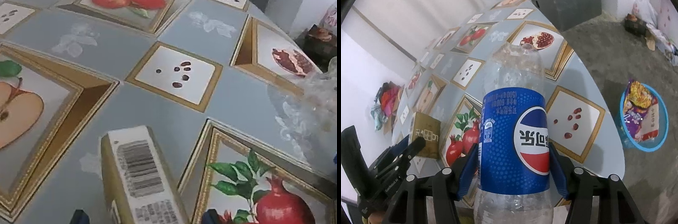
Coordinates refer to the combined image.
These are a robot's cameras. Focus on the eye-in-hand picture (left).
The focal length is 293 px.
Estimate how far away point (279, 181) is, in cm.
19.0
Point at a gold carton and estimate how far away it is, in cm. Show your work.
Pixel: (148, 216)
Edge pixels: (114, 223), (181, 205)
Apparent size = sqrt((181 - 114)^2 + (223 - 205)^2) = 69 px
True size ≈ 2.8 cm
Distance = focal length * true size / apparent size = 293 * 2.8 / 69 = 11.9 cm
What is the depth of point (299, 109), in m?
0.237
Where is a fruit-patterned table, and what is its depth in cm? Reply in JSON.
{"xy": [57, 58], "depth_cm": 24.0}
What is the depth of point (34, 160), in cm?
18.0
